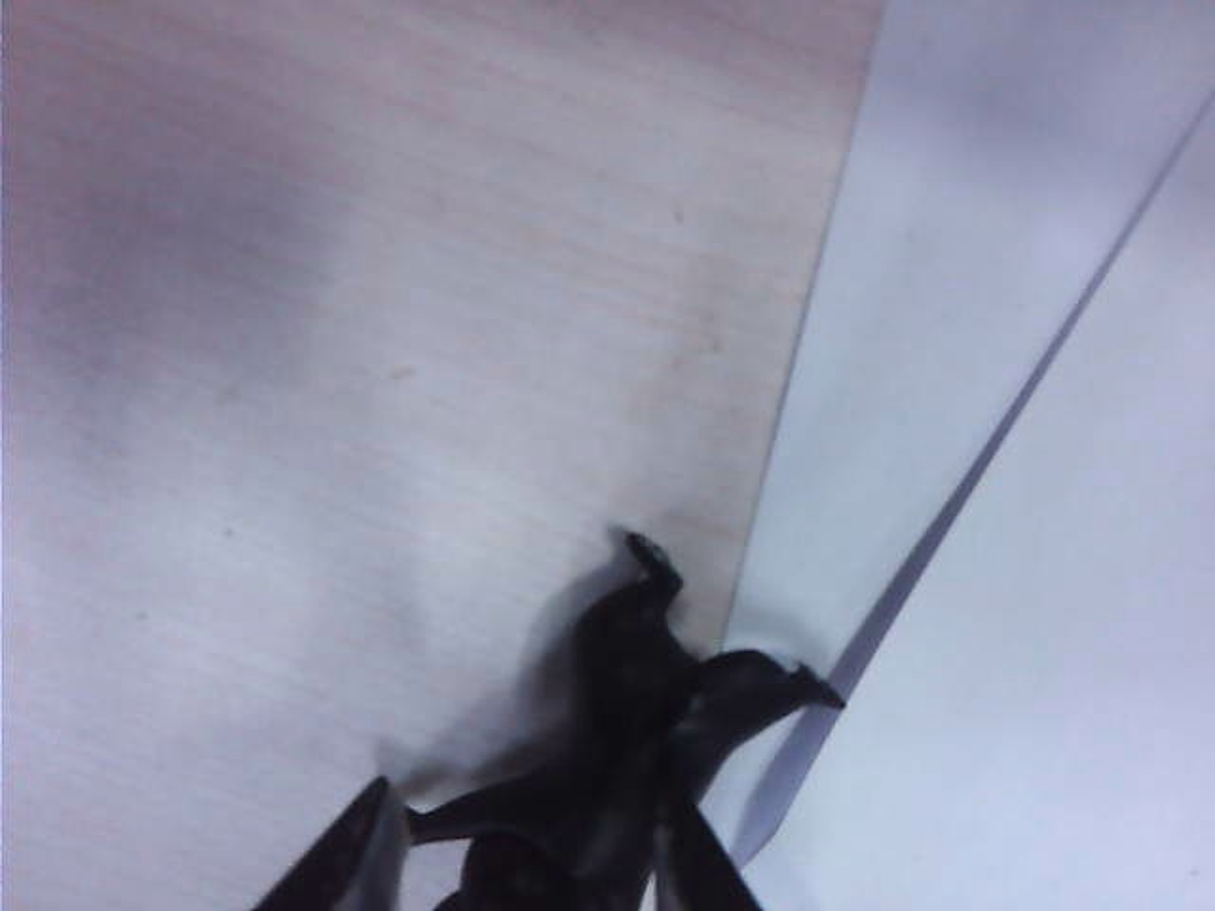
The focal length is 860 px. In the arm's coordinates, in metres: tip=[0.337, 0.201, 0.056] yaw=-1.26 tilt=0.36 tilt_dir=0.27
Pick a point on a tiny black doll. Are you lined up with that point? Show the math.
Tiny black doll: pixel (627, 722)
Spot straight below the gripper: (554, 689)
Gap right in the picture ≈ 0.010 m
Gap up in the picture ≈ 0.000 m
Picture right, in the arm's axes = (cos(yaw), sin(yaw)) = (cos(-1.26), sin(-1.26)) = (0.306, -0.952)
Picture up, in the arm's axes = (-sin(yaw), cos(yaw)) = (0.952, 0.306)
Move = gap right × picture right + gap up × picture up = 0.010 × (0.306, -0.952) + 0.000 × (0.952, 0.306) = (0.003, -0.010) m
Goal = tip + move = (0.337, 0.201) + (0.003, -0.010) = (0.340, 0.191) m
Distance to move = √(0.003² + (-0.010)²) = 0.010 m
Lined up (within 0.02 m)? 0.010 < 0.02, so yes
